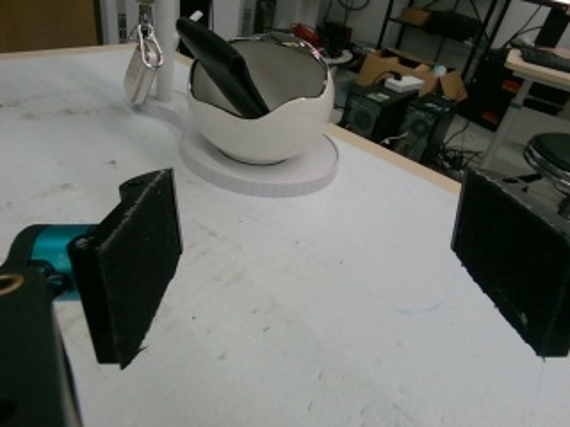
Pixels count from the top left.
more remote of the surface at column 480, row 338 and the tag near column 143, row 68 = the tag near column 143, row 68
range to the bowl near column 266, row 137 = 324 mm
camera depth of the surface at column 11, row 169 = 323 mm
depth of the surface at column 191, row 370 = 208 mm
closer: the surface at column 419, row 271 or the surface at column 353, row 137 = the surface at column 419, row 271
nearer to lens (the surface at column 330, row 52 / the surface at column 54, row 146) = the surface at column 54, row 146
